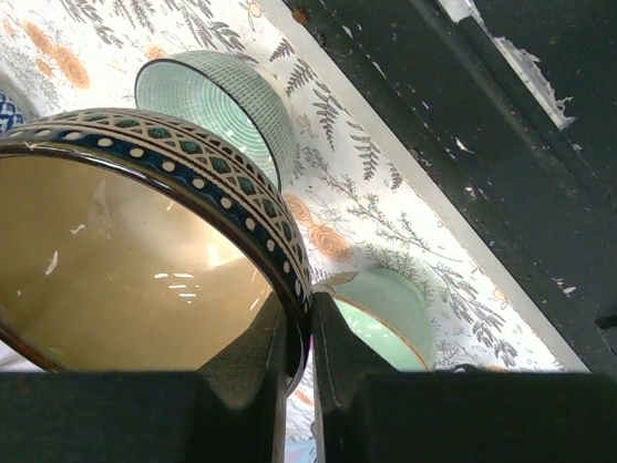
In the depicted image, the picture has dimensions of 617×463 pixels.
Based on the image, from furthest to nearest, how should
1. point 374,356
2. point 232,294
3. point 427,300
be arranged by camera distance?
point 427,300, point 232,294, point 374,356

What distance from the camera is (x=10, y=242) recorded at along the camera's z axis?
0.155m

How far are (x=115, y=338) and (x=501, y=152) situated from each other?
19.9cm

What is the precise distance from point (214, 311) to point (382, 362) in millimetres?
104

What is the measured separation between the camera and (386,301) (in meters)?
0.316

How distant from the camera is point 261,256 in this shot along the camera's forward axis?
0.367ft

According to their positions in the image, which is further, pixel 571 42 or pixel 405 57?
pixel 405 57

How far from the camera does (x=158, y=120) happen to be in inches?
4.79

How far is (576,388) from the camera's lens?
0.033m

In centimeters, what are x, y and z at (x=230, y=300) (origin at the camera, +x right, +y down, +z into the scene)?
(-2.9, 2.6, 17.7)

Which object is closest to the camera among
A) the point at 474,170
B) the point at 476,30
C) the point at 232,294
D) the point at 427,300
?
the point at 232,294

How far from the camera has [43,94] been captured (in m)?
0.518

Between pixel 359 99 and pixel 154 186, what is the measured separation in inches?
7.61

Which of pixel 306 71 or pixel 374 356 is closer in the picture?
pixel 374 356

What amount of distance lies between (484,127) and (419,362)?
154 millimetres

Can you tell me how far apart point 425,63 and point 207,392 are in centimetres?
22.9

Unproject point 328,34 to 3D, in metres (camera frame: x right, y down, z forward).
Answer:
(0.011, -0.106, 0.256)

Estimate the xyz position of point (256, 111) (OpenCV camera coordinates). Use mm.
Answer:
(-27, -63, 249)

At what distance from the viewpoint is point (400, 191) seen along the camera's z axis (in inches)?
11.97

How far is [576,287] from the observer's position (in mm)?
274

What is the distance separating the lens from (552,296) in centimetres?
29.0

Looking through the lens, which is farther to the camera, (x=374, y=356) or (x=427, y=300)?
(x=427, y=300)

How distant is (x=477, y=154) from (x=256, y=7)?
149 mm
